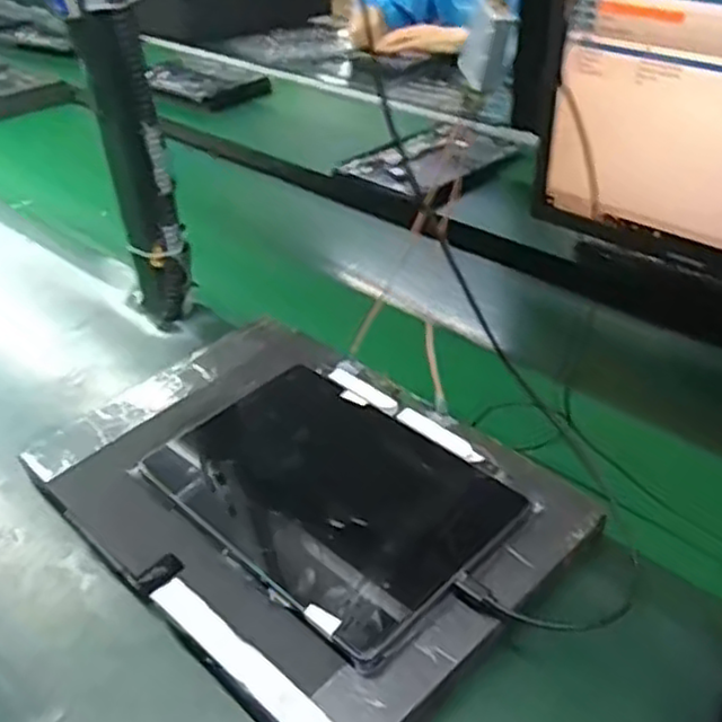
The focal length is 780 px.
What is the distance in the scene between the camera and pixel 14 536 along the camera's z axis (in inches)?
23.80

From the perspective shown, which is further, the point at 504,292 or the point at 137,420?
the point at 504,292

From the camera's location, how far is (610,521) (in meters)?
0.541

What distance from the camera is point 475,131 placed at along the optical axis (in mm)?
1210

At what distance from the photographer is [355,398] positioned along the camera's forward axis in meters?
0.640

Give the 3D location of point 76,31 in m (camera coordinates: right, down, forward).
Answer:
(-0.237, -0.275, 0.672)

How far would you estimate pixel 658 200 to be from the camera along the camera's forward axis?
755mm

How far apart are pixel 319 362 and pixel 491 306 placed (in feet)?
1.342

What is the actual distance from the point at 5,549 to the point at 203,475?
0.162 m

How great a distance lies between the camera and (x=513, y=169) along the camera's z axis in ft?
3.656

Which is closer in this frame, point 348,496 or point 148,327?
point 348,496

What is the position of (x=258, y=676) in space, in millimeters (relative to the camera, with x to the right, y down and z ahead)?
(-61, 190, 468)

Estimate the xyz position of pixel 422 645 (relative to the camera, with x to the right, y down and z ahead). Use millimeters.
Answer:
(37, 173, 467)

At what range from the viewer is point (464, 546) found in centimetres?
51.4

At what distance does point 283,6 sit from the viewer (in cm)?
190.6

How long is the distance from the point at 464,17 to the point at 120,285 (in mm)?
1149

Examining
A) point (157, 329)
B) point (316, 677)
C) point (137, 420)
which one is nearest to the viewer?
point (316, 677)

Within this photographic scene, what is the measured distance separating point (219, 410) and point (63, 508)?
0.139 m

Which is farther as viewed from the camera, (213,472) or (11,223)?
(11,223)

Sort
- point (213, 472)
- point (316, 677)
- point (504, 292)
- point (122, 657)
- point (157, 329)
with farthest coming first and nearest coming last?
1. point (504, 292)
2. point (157, 329)
3. point (213, 472)
4. point (122, 657)
5. point (316, 677)

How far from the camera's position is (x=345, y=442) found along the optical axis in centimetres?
59.7

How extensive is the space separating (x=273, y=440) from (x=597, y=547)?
255 millimetres

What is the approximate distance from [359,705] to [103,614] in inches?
8.30
